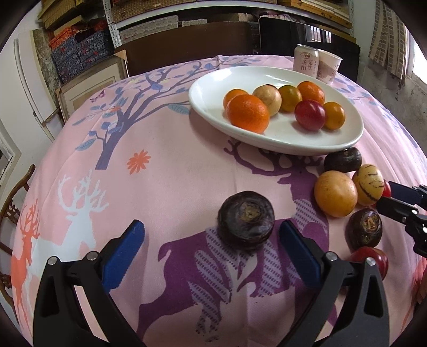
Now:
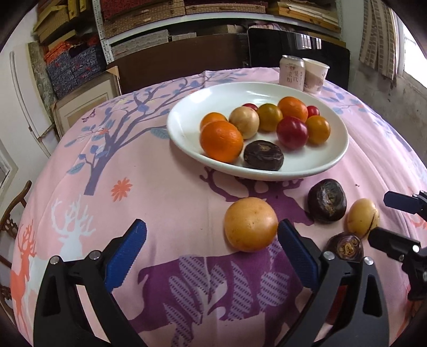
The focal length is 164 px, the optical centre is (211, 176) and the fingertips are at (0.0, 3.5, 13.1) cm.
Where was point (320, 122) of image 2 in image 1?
[336, 108]
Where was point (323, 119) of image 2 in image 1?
[338, 106]
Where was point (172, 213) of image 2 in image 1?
[197, 184]
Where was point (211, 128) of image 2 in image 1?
[240, 100]
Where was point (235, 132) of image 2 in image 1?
[263, 106]
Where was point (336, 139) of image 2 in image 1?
[351, 125]
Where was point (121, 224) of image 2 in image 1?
[138, 198]
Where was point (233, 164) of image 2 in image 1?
[263, 135]
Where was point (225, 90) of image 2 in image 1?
[245, 71]
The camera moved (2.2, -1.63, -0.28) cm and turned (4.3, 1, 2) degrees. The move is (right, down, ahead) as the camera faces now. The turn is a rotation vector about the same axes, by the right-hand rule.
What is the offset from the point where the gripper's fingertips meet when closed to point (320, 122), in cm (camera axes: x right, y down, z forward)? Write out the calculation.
Same point in image 1: (336, 108)
Lens distortion: too large to triangulate
Depth ≈ 16.4 cm
Right of the camera ≈ 13.7 cm
Down from the camera ≈ -6.7 cm
Offset = (right, down, depth) - fingertips = (13.7, -6.7, 16.4) - (0.0, 3.5, 13.1) = (13.7, -10.2, 3.3) cm
Between the fingers? no
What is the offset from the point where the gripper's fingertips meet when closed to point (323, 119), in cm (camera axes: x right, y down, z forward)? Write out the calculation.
Same point in image 1: (338, 106)
Lens distortion: too large to triangulate
Depth ≈ 16.6 cm
Right of the camera ≈ 14.4 cm
Down from the camera ≈ -7.2 cm
Offset = (right, down, depth) - fingertips = (14.4, -7.2, 16.6) - (0.0, 3.5, 13.1) = (14.4, -10.7, 3.5) cm
Between the fingers? no
